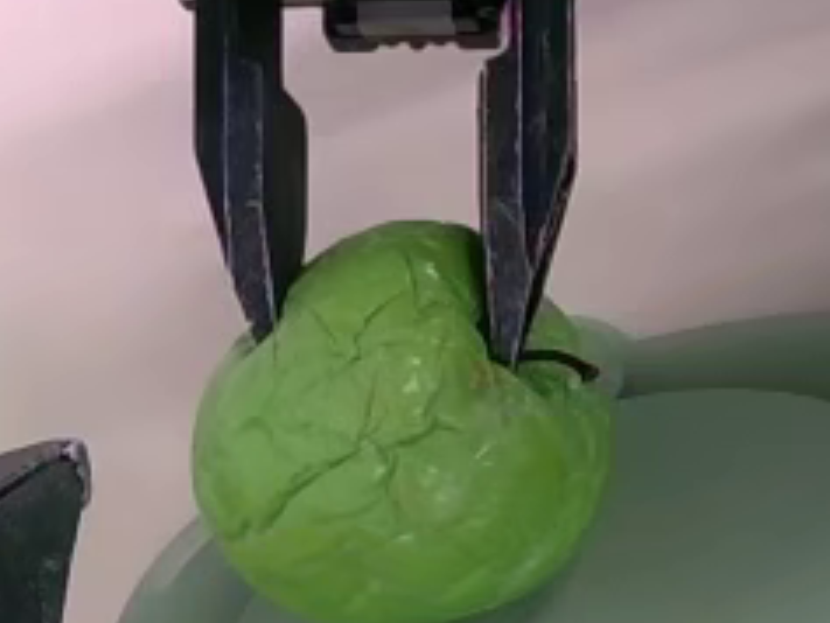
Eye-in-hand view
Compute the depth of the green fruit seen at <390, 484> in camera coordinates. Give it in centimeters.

It's about 23 cm away.

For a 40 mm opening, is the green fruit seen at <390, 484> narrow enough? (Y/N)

N

